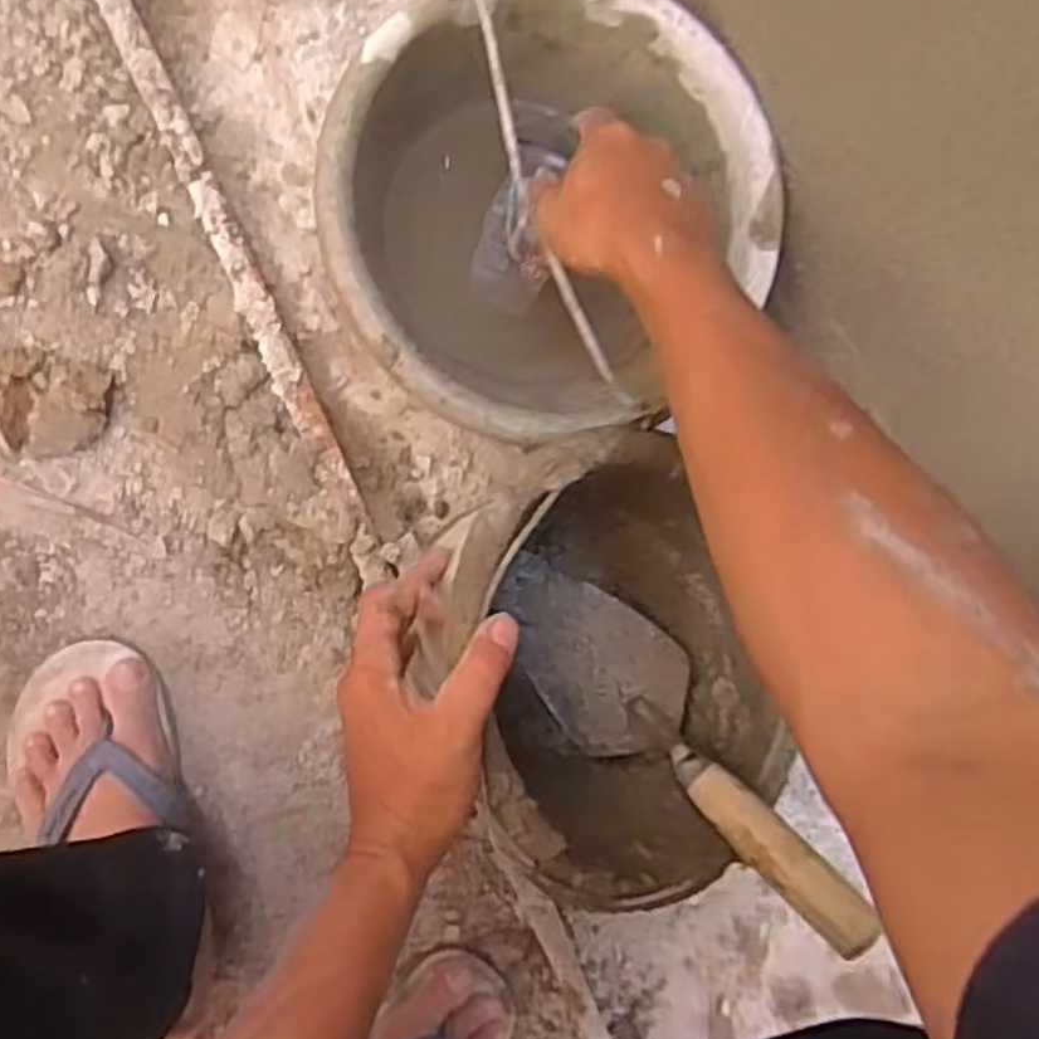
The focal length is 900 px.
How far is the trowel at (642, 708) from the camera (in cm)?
56.5
